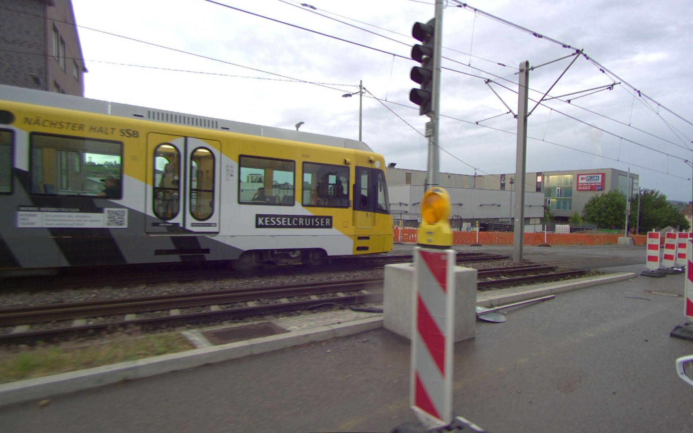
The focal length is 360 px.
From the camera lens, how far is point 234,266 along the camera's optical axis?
362 inches

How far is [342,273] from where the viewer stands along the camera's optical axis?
9.28m

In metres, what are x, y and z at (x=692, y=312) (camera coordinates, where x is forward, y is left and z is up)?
(4.80, -4.63, -1.21)

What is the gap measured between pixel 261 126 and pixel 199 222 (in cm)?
287

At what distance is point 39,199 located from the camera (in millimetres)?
6753

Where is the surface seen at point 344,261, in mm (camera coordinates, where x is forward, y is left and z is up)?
(10906, 152, -1259)

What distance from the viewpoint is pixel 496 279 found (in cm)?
928

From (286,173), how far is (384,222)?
3.51m

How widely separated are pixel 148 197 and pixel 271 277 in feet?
10.4

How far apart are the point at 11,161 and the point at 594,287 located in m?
12.0

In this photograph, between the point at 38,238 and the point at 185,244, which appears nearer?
the point at 38,238

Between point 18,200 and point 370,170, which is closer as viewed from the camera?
point 18,200

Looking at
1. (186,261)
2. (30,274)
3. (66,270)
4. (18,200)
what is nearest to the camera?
(18,200)

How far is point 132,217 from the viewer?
7.52 m

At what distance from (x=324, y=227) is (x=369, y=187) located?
6.38 ft

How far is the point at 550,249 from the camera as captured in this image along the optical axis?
58.5 ft

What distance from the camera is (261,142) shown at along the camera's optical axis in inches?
351

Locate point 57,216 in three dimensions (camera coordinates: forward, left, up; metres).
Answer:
(6.88, 5.64, 0.05)

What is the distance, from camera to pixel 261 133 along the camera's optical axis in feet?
29.3

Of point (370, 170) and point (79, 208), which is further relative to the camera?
point (370, 170)

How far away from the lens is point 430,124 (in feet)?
14.7

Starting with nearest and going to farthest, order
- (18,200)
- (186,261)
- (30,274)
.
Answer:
(18,200) → (30,274) → (186,261)

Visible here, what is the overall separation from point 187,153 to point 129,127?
3.98 ft
